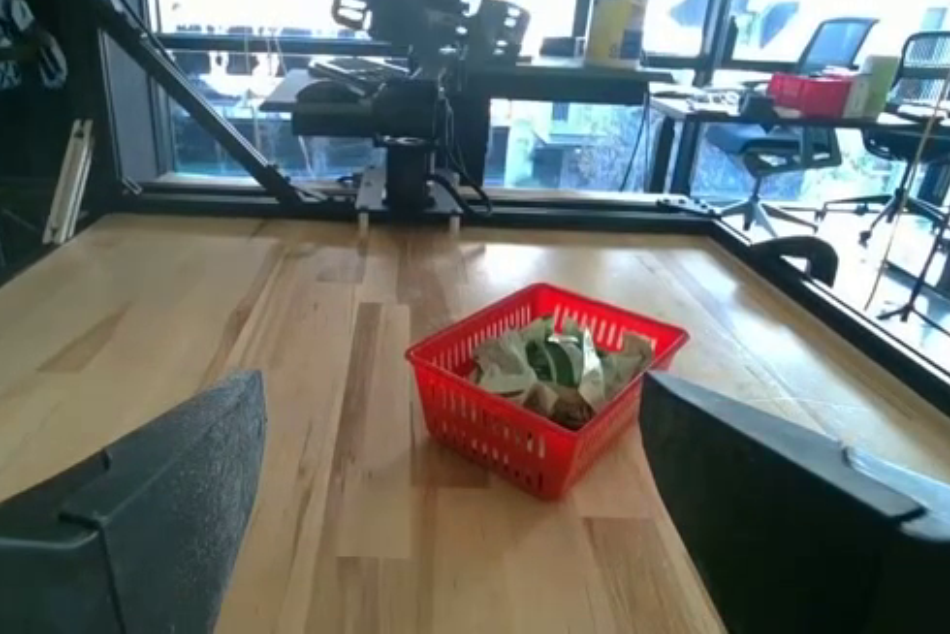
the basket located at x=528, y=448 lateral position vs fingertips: right: 52 millimeters
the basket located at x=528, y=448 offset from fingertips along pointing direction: 174 millimeters
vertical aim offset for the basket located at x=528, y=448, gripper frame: down: 133 millimeters
